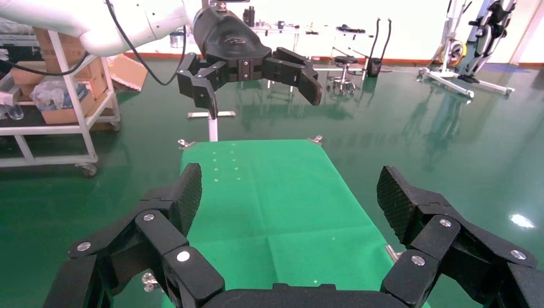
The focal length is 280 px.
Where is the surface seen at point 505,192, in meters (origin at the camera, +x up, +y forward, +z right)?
(-0.288, 2.233, 1.870)

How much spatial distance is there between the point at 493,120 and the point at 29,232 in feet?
14.595

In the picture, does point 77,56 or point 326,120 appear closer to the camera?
point 77,56

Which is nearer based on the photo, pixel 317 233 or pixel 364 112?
pixel 317 233

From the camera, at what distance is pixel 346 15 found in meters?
4.358

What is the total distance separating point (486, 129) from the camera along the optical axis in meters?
3.097

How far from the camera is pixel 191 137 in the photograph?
8.393 feet

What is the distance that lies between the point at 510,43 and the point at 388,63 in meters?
2.301

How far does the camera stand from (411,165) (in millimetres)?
2525

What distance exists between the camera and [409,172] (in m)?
2.427

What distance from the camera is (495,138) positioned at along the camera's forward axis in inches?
116.49

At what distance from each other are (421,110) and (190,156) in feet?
10.616

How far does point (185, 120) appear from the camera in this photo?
2842 millimetres

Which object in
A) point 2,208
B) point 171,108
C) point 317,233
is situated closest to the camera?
point 317,233

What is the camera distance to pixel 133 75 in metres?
3.581

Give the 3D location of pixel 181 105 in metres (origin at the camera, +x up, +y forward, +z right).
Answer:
(0.586, 3.174, -1.053)

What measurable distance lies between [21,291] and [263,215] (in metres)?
1.294

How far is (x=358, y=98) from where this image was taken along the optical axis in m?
3.781

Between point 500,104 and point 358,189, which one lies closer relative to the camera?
point 358,189

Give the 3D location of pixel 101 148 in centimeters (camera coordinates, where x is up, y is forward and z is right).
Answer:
(7.3, 236.7, -147.2)

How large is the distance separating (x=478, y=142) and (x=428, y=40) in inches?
104.20

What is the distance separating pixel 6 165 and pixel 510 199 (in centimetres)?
371.8

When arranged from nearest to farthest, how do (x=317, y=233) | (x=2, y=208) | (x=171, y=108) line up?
(x=317, y=233)
(x=2, y=208)
(x=171, y=108)
